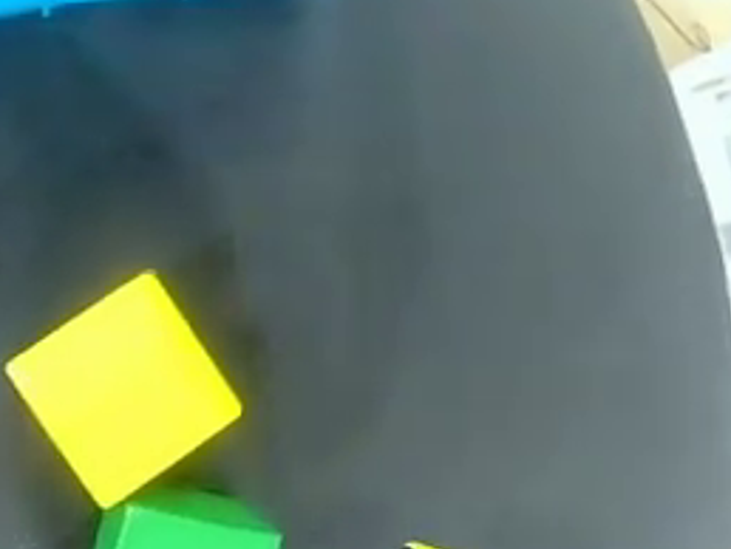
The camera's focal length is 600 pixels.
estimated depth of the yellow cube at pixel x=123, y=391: 3.5 inches
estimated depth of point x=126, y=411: 3.5 inches
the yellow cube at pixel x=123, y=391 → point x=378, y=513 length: 2.8 inches
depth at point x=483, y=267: 6.1 inches
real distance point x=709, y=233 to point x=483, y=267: 4.7 inches
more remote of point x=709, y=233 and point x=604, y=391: point x=709, y=233
